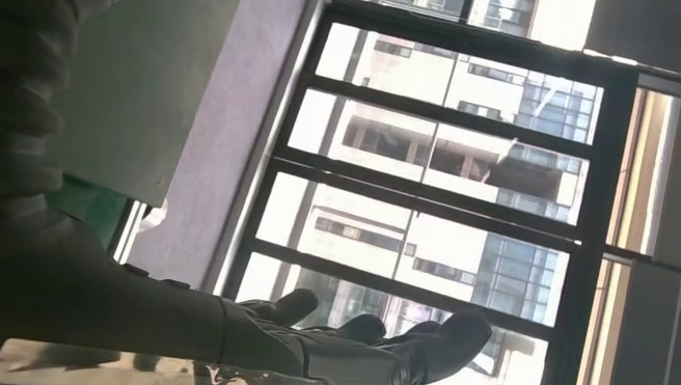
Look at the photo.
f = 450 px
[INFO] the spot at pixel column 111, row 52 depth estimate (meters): 0.56
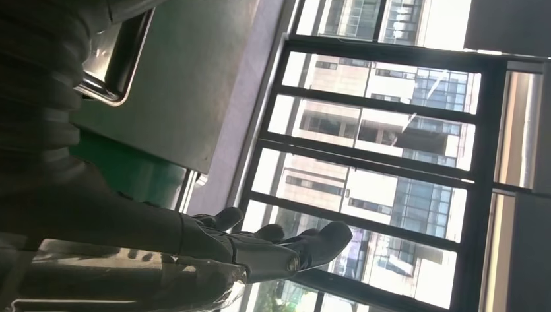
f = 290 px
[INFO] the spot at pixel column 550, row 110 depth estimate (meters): 2.12
